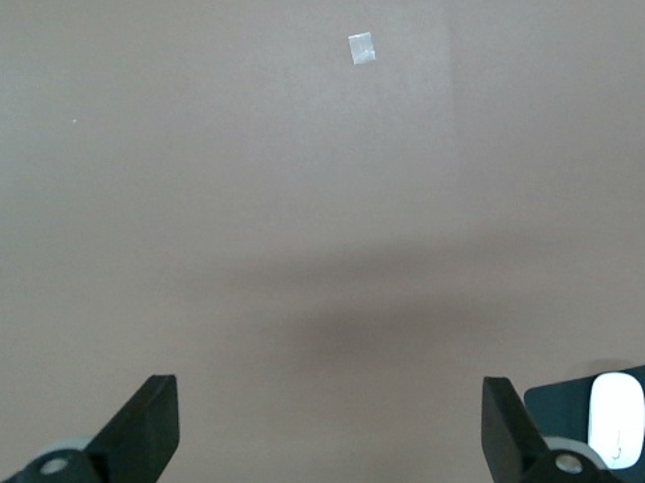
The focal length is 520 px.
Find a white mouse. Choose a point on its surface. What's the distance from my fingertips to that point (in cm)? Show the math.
Where the fingertips would meet: pixel (330, 388), depth ≈ 16.4 cm
White mouse: pixel (617, 401), depth ≈ 55.8 cm
Forward = object depth - fingertip depth = 55.8 - 16.4 = 39.4 cm
Right of the fingertips ≈ 28.8 cm
Down from the fingertips ≈ 16.5 cm
Distance = sqrt(forward^2 + right^2 + down^2) = sqrt(39.4^2 + 28.8^2 + 16.5^2) = 51.5 cm
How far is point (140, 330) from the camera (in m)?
0.591
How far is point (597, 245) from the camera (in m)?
0.561
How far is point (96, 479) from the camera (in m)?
0.101
